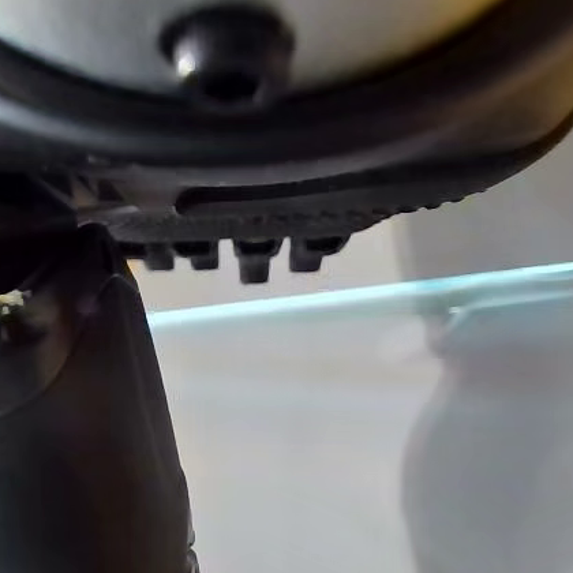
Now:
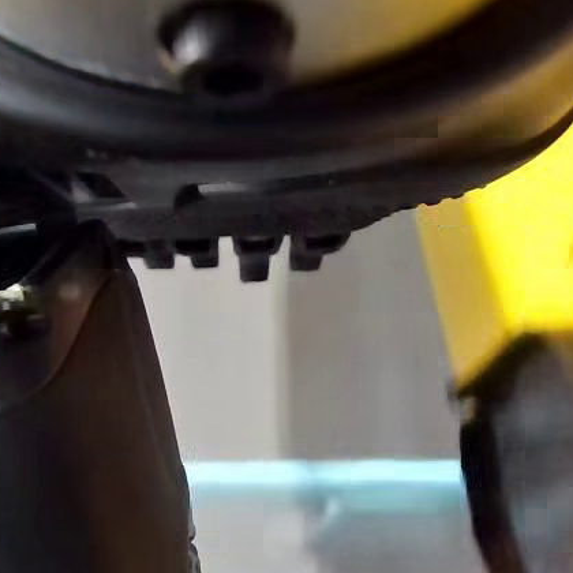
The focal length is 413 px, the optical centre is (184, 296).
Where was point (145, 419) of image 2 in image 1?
on the gripper
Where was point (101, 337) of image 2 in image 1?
on the gripper
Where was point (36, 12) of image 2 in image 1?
moved
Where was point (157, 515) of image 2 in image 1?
on the gripper
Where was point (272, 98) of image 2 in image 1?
on the gripper
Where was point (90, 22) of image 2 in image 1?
moved
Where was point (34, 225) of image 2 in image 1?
moved
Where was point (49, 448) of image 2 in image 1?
on the gripper
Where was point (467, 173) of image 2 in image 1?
on the gripper
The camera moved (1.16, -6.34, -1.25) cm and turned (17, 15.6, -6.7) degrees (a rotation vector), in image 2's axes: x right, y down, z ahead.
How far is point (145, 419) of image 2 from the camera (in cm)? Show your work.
In image 1: it moves with the camera, so can't triangulate
Depth ~ 8.1 cm
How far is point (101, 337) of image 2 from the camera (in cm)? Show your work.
In image 1: it moves with the camera, so can't triangulate
Depth ~ 7.0 cm
